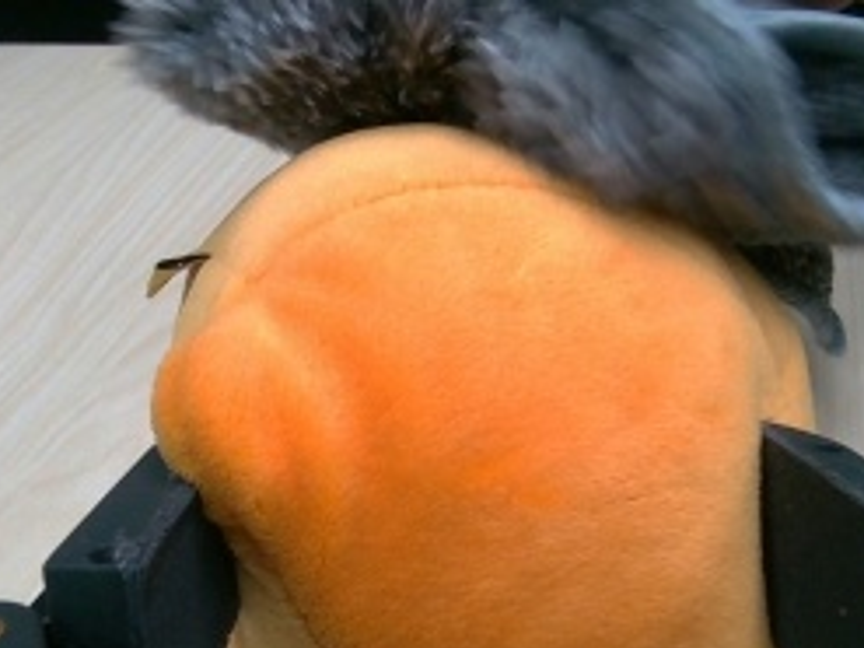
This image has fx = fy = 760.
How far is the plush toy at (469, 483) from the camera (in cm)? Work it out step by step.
Physical span ≈ 6.3 cm
Endpoints: (194, 483), (757, 483)
Apparent span = 757 − 194 = 563 px
Distance from the camera = focal length × physical span ÷ apparent span = 760 × 6.3 ÷ 563 = 8.5 cm
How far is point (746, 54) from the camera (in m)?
0.103
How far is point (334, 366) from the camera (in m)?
0.080
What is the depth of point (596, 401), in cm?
8.1
